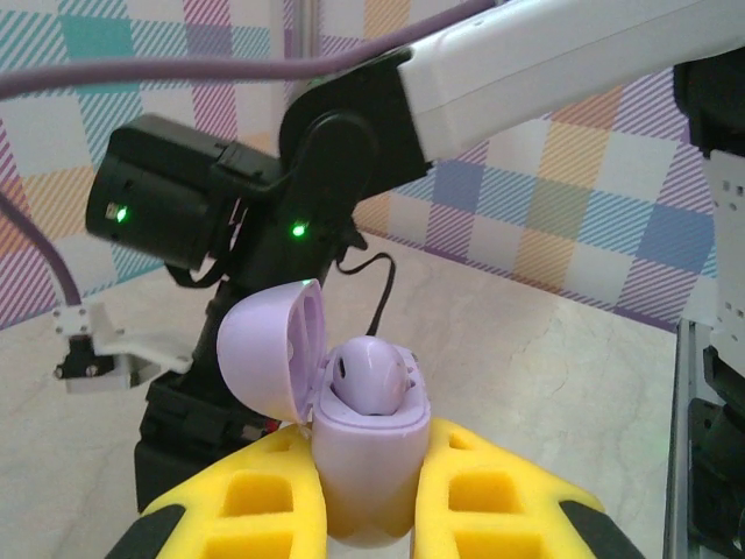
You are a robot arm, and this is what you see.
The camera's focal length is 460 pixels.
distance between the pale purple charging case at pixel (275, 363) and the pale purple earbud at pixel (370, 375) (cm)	1.6
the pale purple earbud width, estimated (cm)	1.3
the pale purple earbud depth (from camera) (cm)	7.5
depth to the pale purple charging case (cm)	7.0
